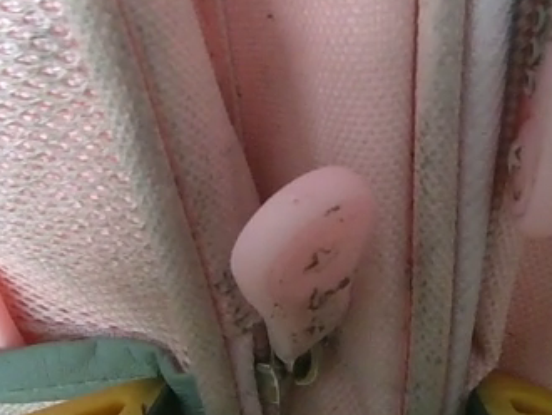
Q: how far is the spot at 332,156 from the spot at 238,149 in real life
I need it in centimeters.
A: My estimate is 1.2cm.
Q: Estimate depth: the spot at 452,193. I need it in centimeters.
A: The spot at 452,193 sits about 7.0cm away.
Q: how far the spot at 127,285 from the spot at 452,193
I need it in centimeters.
A: 4.0cm
Q: how far apart the spot at 191,20 and the spot at 196,178
I need it in centimeters.
A: The distance is about 1.8cm.
Q: How far does the camera sit from the spot at 238,149 (centimeters)?
A: The camera is 8.1cm from the spot at 238,149.
